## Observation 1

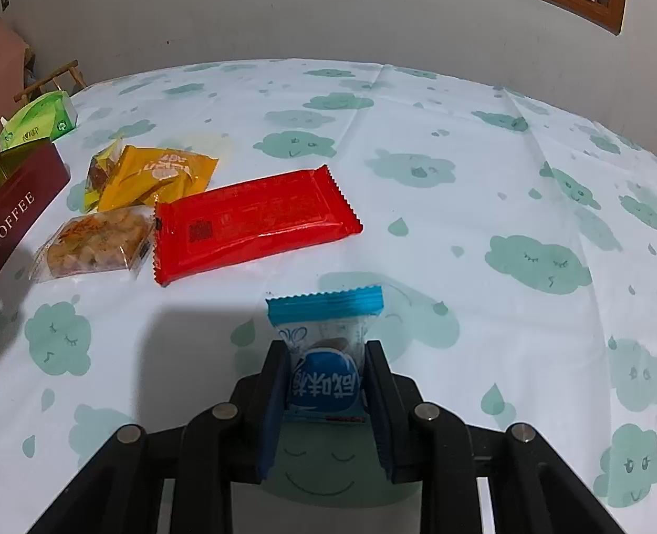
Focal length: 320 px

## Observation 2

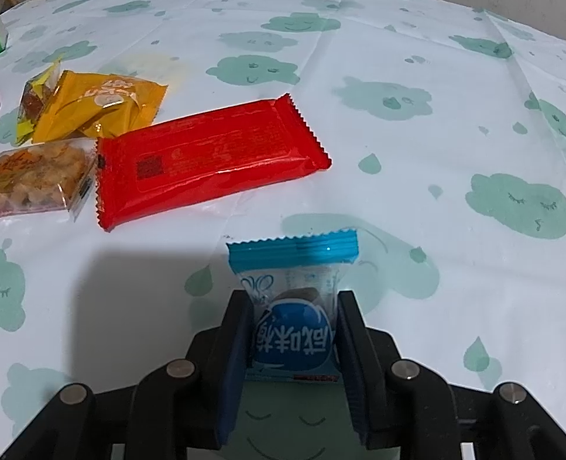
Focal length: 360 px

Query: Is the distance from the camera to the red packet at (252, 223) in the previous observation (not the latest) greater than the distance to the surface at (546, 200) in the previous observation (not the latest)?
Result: nope
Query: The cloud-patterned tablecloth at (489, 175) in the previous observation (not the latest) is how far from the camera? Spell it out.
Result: two hundred seventeen millimetres
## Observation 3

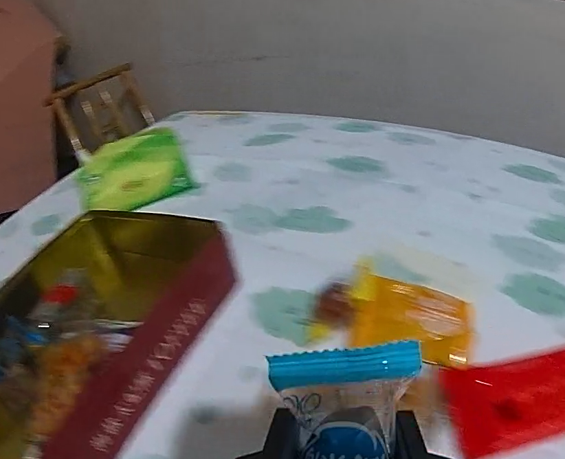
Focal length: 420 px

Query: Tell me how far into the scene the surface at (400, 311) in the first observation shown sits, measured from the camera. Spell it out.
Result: one hundred forty-four millimetres
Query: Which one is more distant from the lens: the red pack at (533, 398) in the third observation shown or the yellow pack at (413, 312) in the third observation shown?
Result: the yellow pack
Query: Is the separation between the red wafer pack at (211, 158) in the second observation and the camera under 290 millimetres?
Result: yep
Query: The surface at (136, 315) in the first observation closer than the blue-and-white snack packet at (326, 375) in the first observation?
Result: nope
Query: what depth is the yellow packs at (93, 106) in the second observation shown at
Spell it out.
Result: one hundred eighty millimetres
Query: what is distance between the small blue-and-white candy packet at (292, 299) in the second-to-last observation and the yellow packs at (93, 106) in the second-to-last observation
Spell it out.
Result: one hundred sixty-three millimetres
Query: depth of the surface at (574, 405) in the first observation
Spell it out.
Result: one hundred seven millimetres
